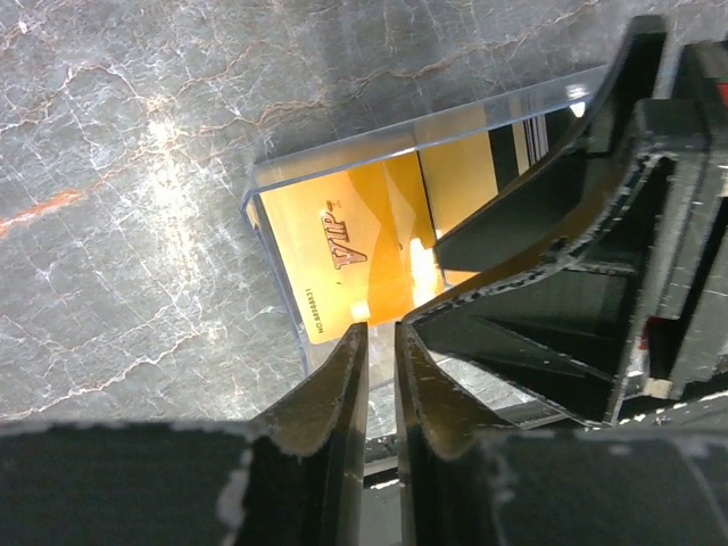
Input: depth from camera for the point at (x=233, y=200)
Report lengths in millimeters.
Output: I'd estimate 230 millimeters.
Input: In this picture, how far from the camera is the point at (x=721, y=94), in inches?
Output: Somewhere near 4.1 inches.
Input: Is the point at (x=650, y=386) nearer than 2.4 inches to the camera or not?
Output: no
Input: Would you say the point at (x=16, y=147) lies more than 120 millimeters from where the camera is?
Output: yes
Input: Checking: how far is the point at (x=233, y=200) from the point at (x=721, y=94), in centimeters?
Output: Estimated: 18.7 centimeters.
